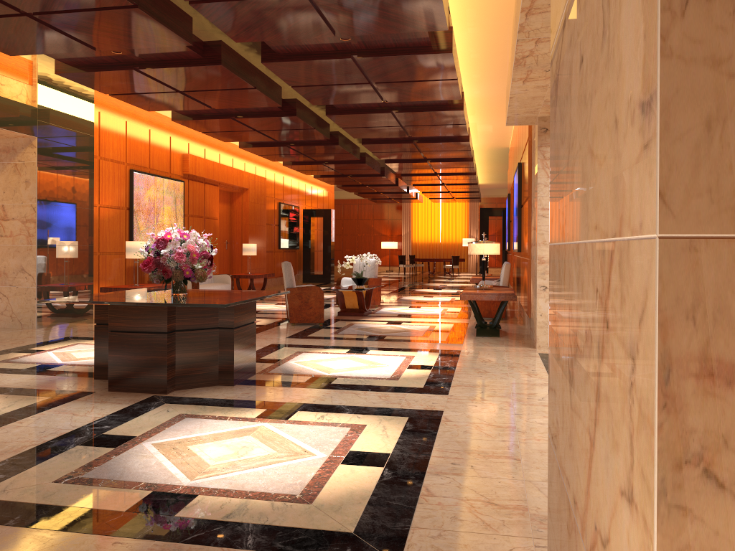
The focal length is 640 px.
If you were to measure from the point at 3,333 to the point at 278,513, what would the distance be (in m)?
7.35

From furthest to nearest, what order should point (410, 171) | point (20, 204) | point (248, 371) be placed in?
1. point (410, 171)
2. point (20, 204)
3. point (248, 371)

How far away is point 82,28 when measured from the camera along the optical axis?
6119 mm

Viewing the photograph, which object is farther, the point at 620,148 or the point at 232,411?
the point at 232,411

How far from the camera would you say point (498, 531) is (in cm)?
265

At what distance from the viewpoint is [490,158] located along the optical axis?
2102cm

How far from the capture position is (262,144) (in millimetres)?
13312

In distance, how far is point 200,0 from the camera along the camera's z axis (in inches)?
216

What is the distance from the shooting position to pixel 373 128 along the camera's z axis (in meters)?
11.2

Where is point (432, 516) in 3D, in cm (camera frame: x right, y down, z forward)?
(28, 117, 279)

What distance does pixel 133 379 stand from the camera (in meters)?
5.13

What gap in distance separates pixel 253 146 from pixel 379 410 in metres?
9.68

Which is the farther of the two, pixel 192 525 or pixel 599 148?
pixel 192 525

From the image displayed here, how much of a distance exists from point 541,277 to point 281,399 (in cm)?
380

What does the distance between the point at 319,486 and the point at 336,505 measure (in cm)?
25

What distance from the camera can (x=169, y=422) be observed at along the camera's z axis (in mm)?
4278

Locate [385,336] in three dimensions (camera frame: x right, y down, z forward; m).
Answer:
(0.25, 1.16, 8.54)

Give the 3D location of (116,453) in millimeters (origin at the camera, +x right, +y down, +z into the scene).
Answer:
(-1433, 1160, 3633)

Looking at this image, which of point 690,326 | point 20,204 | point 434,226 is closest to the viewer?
point 690,326

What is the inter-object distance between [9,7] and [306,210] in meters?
16.0

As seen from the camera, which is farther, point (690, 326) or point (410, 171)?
point (410, 171)

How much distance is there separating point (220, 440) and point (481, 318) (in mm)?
5835

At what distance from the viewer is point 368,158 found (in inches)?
638
